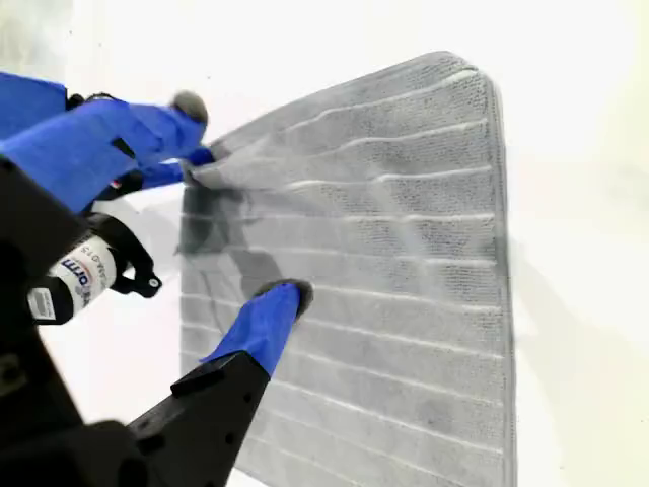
**Question:** What is the distance between the camera and point 102,21? Roughly is fine.
**Answer:** approximately 49 centimetres

**Question:** i need the depth for point 344,27
Roughly is fine.
**Answer:** approximately 30 centimetres

**Question:** Estimate the distance from the camera to point 168,353. Roughly is fine.
**Answer:** approximately 42 centimetres

**Question:** Estimate the camera's range to point 149,49. Roughly is fine.
**Answer:** approximately 44 centimetres

**Question:** If I'm looking through this camera, how far away is point 519,337? Roughly is fine.
**Answer:** approximately 23 centimetres

**Question:** Could you estimate how far point 316,390 is from the camera? Roughly is fine.
**Answer:** approximately 31 centimetres

**Question:** Tell me how far into the scene point 181,67 sits, measured from the camera. Roughly is fine.
**Answer:** approximately 41 centimetres

